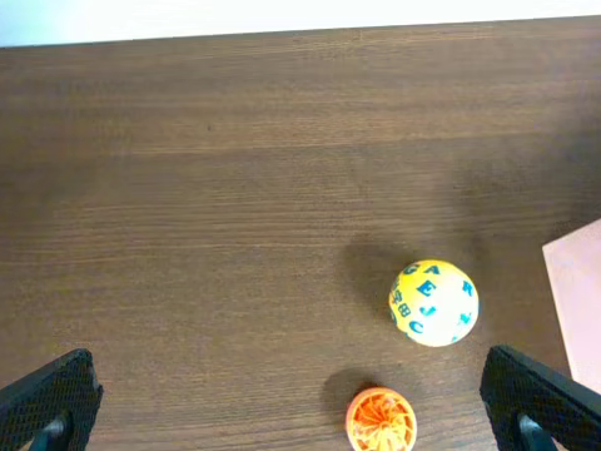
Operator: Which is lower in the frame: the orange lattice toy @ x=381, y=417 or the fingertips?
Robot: the orange lattice toy @ x=381, y=417
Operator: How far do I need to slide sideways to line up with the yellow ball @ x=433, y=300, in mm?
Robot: right 100 mm
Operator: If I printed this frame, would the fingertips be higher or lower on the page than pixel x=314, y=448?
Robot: higher
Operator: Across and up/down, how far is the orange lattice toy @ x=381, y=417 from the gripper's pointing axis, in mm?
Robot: right 63 mm and down 187 mm
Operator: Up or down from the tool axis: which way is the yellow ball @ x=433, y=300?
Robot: down
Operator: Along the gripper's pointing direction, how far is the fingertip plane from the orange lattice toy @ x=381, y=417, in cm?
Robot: ~13.6 cm
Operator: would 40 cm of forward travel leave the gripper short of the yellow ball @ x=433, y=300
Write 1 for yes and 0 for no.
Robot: 0
